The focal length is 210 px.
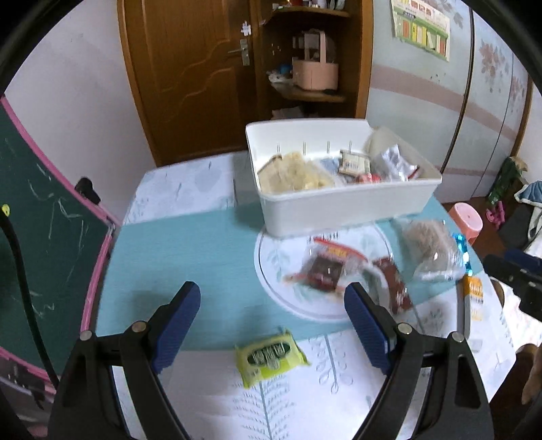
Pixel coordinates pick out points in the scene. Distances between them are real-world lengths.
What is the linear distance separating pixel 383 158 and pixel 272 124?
0.761 ft

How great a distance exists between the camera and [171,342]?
0.236 feet

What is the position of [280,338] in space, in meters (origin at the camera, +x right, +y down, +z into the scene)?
(0.011, 0.111, 0.191)

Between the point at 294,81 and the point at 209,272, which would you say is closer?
the point at 209,272

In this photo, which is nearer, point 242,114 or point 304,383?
point 304,383

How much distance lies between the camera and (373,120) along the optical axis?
768 mm

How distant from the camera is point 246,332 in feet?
0.706

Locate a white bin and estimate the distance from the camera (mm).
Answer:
(349, 206), 265 mm

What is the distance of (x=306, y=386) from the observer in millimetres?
169

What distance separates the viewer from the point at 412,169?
0.311 meters

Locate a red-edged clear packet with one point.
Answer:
(325,267)

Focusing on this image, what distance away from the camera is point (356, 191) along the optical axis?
242 mm

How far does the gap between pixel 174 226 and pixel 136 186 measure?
44.22 inches

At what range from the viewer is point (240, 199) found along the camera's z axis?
0.364 meters

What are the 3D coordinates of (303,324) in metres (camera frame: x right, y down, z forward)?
(0.038, 0.108, 0.218)

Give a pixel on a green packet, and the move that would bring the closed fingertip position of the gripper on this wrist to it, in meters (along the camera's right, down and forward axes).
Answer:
(271, 357), offset (0.002, 0.093, 0.049)

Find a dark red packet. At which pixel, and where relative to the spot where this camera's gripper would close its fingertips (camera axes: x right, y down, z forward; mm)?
[395, 284], offset (159, 35, 92)

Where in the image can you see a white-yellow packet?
[473,298]

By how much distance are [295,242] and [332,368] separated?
0.178 meters

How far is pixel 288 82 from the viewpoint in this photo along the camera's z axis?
3.132 ft

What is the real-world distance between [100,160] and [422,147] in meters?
1.750

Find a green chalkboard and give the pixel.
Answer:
(41, 237)

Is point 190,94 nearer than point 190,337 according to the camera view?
No
